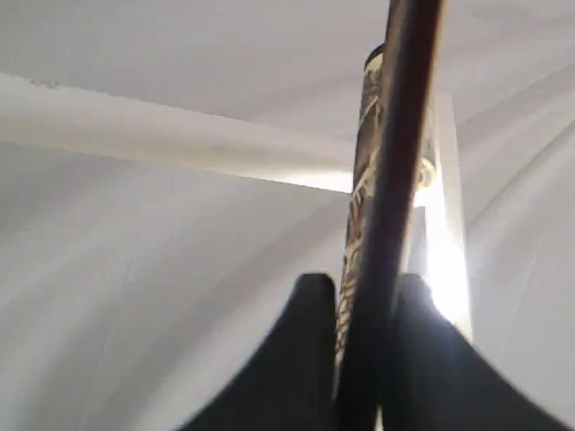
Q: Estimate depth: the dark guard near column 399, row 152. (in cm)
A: The dark guard near column 399, row 152 has a depth from the camera of 9.5 centimetres.
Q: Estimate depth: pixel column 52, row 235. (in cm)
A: Pixel column 52, row 235 has a depth from the camera of 120.2 centimetres.
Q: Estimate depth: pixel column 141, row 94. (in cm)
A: Pixel column 141, row 94 has a depth from the camera of 109.8 centimetres.
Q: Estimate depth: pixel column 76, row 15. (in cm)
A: Pixel column 76, row 15 has a depth from the camera of 103.8 centimetres.
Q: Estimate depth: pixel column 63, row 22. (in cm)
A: Pixel column 63, row 22 has a depth from the camera of 103.9 centimetres.
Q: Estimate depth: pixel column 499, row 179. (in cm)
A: Pixel column 499, row 179 has a depth from the camera of 122.4 centimetres.
